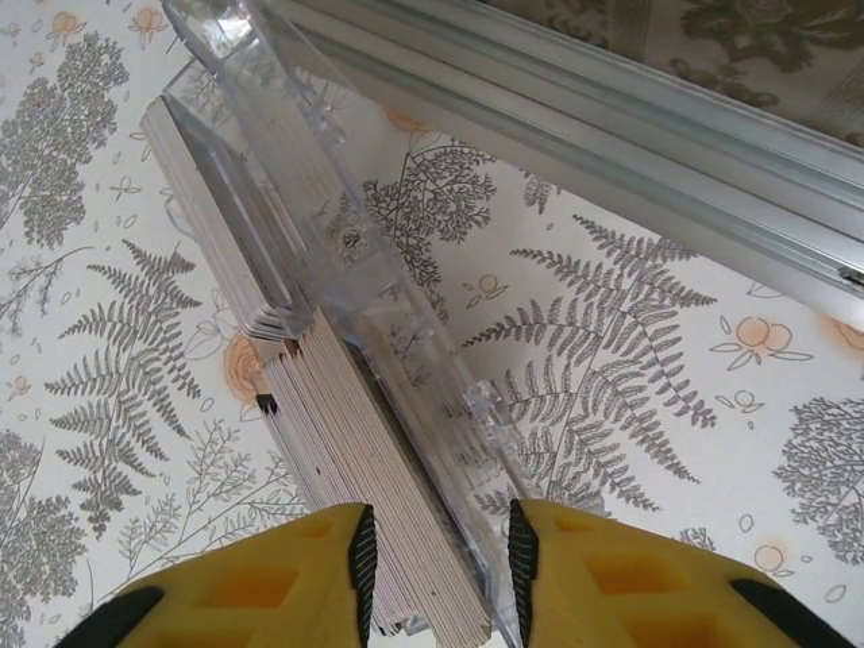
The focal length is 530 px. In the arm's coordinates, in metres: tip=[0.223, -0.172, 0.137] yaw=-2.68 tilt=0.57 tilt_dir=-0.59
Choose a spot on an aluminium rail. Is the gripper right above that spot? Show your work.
Aluminium rail: at (606, 149)
Spot straight below the gripper: (533, 425)
Offset right in the picture ≈ 0.032 m
Offset up in the picture ≈ 0.108 m
Picture right, in the arm's axes = (cos(yaw), sin(yaw)) = (cos(-2.68), sin(-2.68)) = (-0.895, -0.445)
Picture up, in the arm's axes = (-sin(yaw), cos(yaw)) = (0.445, -0.895)
Move = offset right * picture right + offset up * picture up = 0.032 * (-0.895, -0.445) + 0.108 * (0.445, -0.895) = (0.019, -0.111) m
New position = tip + move = (0.223, -0.172) + (0.019, -0.111) = (0.242, -0.283) m
Length of the move = sqrt(0.019^2 + (-0.111)^2) = 0.113 m
Lined up (within 0.02 m)? 0.113 >= 0.02, so no
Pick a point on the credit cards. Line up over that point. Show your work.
Credit cards: at (316, 419)
Spot straight below the gripper: (533, 425)
Offset right in the picture ≈ -0.043 m
Offset up in the picture ≈ 0.014 m
Picture right, in the arm's axes = (cos(yaw), sin(yaw)) = (cos(-2.68), sin(-2.68)) = (-0.895, -0.445)
Picture up, in the arm's axes = (-sin(yaw), cos(yaw)) = (0.445, -0.895)
Move = offset right * picture right + offset up * picture up = -0.043 * (-0.895, -0.445) + 0.014 * (0.445, -0.895) = (0.045, 0.007) m
New position = tip + move = (0.223, -0.172) + (0.045, 0.007) = (0.268, -0.165) m
Length of the move = sqrt(0.045^2 + 0.007^2) = 0.046 m
Lined up before the move (within 0.02 m)? 0.046 >= 0.02, so no
